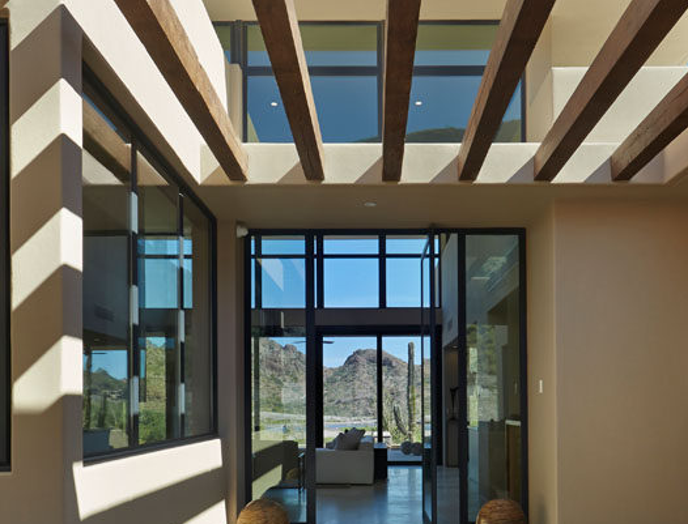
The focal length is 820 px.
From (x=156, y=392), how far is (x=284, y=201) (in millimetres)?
2014

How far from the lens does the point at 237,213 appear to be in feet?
22.9

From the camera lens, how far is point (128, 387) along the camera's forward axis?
457 cm

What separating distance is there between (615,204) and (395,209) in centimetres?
175

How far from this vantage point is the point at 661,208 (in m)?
6.48

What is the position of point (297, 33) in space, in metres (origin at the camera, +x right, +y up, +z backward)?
(-0.20, 1.01, -3.66)

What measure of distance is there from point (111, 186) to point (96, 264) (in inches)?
19.2

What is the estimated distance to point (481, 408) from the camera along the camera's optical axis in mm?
7425

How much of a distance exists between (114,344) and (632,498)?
164 inches

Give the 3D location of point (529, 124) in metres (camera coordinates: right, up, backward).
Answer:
(1.52, 1.13, -6.73)

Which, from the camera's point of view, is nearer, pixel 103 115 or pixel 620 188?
pixel 103 115

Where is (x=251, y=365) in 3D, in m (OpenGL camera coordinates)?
(-0.84, -0.95, -7.47)

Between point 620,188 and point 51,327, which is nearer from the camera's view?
point 51,327

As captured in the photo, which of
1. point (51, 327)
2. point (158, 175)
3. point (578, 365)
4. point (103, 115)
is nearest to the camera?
point (51, 327)

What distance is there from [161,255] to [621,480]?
12.8 ft

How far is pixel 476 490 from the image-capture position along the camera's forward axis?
7.30m

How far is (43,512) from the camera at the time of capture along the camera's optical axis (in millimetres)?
3358

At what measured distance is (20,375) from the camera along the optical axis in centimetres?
342

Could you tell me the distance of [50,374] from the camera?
135 inches

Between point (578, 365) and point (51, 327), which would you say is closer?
point (51, 327)

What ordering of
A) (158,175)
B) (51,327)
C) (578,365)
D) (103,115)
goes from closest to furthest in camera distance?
(51,327), (103,115), (158,175), (578,365)

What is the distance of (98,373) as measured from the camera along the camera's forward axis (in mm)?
4102

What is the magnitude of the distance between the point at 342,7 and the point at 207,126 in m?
3.41
